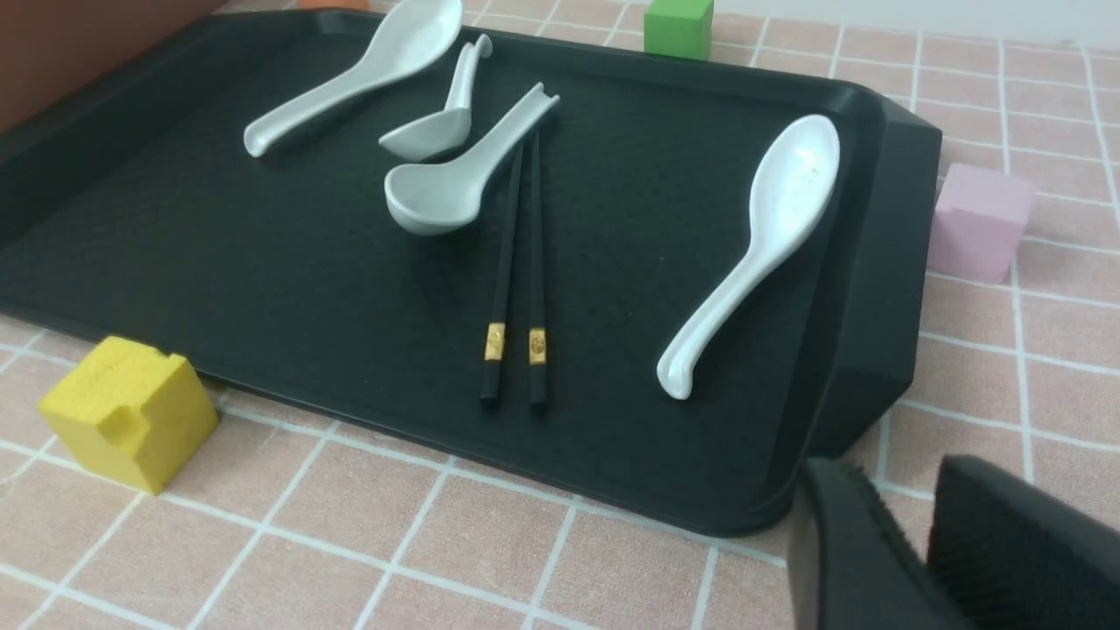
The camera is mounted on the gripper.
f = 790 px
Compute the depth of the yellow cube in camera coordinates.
10.5 in.
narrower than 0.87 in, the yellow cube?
No.
